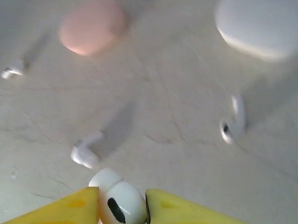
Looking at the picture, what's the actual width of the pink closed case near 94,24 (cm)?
about 5.9 cm
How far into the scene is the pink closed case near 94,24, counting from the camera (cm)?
about 23.9 cm
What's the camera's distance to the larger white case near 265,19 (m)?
about 0.174 m
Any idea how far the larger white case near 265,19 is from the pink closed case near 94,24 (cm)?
about 12.9 cm
